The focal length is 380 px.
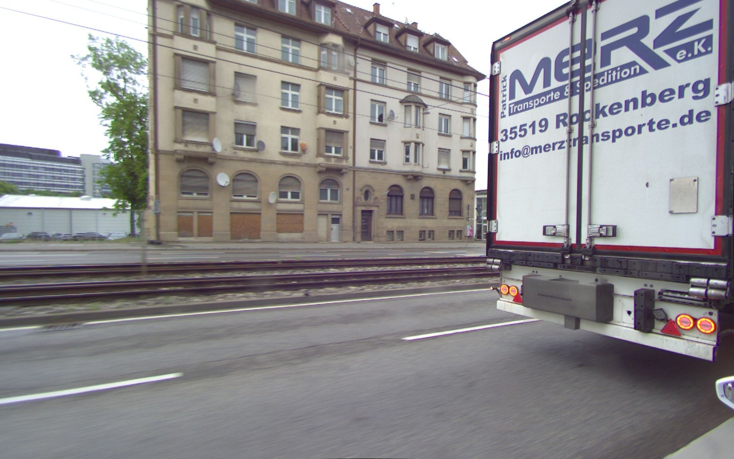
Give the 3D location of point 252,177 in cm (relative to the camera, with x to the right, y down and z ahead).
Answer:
(-852, -381, 2735)

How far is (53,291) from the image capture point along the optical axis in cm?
758

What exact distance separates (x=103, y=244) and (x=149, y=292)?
16216 millimetres

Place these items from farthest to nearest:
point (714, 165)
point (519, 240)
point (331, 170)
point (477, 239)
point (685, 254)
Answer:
point (331, 170) → point (477, 239) → point (519, 240) → point (714, 165) → point (685, 254)

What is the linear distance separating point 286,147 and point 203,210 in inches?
294

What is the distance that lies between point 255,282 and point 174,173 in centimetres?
1943

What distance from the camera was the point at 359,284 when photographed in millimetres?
9173

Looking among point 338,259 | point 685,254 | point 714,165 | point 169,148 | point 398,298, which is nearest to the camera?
point 685,254

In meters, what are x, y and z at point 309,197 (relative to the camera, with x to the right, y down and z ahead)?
(-4.76, -2.62, 29.44)

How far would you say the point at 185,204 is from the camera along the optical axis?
2499 cm

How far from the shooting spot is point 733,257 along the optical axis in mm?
3110

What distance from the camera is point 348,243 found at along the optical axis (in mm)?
27946

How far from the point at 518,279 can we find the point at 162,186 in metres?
25.4

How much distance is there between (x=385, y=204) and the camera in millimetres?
33487

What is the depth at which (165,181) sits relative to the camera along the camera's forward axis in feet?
79.7

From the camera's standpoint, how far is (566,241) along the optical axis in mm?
3434

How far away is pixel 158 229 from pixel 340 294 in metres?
20.5

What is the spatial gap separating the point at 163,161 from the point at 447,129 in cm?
2436

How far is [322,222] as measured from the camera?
30.4 meters

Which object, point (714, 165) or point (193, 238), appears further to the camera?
point (193, 238)

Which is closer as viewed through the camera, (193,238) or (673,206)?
(673,206)

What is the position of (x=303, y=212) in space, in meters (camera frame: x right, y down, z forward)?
(-5.13, -1.52, 29.23)

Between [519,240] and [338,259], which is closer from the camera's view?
[519,240]
